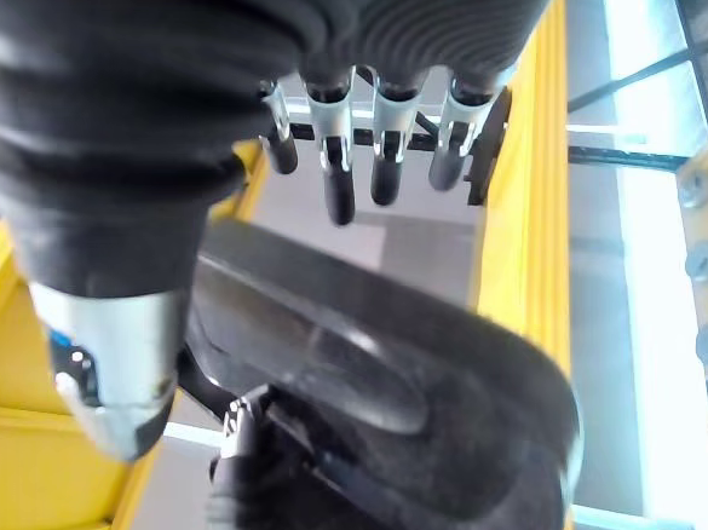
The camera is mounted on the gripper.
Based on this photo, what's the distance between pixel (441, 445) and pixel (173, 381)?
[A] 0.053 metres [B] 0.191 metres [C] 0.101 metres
C
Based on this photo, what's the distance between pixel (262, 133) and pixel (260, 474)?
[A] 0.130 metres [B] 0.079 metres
A
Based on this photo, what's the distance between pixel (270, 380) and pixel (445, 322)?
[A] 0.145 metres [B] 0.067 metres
B
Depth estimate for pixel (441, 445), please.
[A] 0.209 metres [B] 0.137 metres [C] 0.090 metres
B
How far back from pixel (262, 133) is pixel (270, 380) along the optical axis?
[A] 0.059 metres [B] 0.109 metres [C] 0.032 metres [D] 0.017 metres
A
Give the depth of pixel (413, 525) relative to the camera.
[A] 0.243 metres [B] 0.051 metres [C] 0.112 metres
C
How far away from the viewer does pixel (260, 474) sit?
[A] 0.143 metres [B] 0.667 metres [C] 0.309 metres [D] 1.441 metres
A
